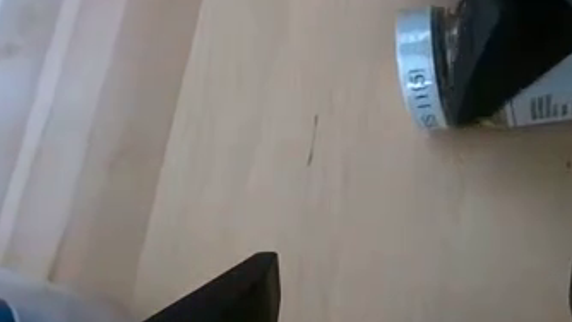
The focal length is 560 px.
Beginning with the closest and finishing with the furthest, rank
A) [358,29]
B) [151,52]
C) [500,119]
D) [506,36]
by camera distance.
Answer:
[506,36]
[500,119]
[358,29]
[151,52]

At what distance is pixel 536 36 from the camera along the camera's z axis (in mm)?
125

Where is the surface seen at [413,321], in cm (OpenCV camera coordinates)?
(4.9, 6.1, 20.4)

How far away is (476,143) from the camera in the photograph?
210 mm

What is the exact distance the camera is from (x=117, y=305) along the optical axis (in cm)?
26.6

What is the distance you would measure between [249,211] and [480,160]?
0.334ft

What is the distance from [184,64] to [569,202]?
19.0 centimetres

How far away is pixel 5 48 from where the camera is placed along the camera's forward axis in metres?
0.35

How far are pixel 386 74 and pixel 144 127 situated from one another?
0.12 m

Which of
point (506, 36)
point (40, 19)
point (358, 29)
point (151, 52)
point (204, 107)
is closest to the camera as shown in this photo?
point (506, 36)

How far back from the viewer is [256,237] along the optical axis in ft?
0.80

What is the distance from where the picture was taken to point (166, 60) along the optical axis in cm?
29.0

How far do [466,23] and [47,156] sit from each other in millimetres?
245

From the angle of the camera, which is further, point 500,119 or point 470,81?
point 500,119

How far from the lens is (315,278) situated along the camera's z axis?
0.23 metres

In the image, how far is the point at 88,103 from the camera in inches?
12.05

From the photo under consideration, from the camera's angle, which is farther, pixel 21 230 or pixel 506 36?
pixel 21 230

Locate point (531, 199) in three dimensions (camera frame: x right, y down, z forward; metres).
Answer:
(0.091, 0.014, 0.195)

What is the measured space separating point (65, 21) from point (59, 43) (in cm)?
1.3

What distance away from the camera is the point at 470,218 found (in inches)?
8.02

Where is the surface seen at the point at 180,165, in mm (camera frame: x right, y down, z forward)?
(-48, 2, 270)

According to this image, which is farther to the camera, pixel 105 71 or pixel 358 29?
pixel 105 71

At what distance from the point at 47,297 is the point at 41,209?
0.202 ft
